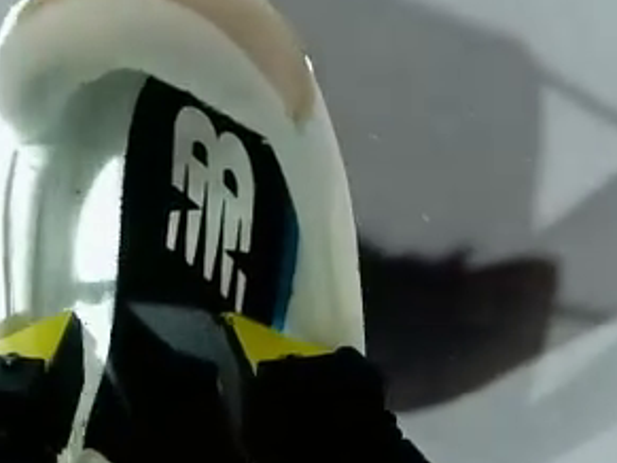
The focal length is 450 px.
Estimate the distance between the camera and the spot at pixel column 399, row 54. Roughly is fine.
About 18 cm.

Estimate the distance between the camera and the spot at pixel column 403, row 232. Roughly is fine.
About 20 cm.

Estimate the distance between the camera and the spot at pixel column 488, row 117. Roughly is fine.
About 19 cm.

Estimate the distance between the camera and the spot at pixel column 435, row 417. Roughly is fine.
About 24 cm.

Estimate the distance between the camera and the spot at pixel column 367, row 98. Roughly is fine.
About 18 cm.

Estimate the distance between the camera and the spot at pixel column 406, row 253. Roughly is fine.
About 20 cm.

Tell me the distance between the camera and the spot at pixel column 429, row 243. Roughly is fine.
Maybe 20 cm.

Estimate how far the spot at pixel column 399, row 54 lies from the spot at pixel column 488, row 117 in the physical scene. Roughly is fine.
The distance is about 5 cm.

